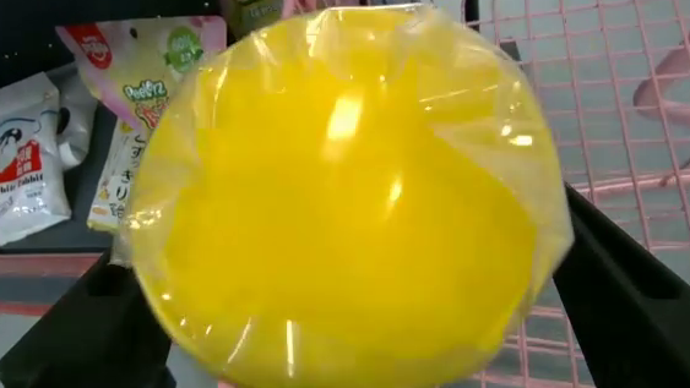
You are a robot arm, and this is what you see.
Camera distance of the spot at pixel (6, 178) (mm)? Reply in plain English.

I'd say 525 millimeters.

Find out if the spot at pixel (262, 4) is farther than 240 millimeters from the camera

yep

Report the depth value at the spot at pixel (28, 153). I need it in mm. Reply in plain English.

It's about 513 millimeters away.

Distance between the spot at pixel (262, 4) and the spot at pixel (6, 178) please
I need it in mm. Reply in plain English.

About 436 millimeters, straight-line.

